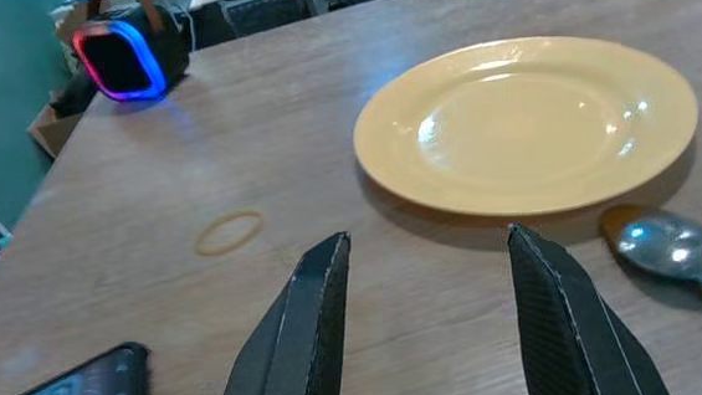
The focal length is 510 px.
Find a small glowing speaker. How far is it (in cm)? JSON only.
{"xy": [132, 51], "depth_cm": 50.7}
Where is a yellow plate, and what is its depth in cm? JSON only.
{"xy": [549, 124], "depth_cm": 32.6}
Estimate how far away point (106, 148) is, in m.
0.466
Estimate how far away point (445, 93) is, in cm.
38.5
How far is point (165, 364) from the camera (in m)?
0.245
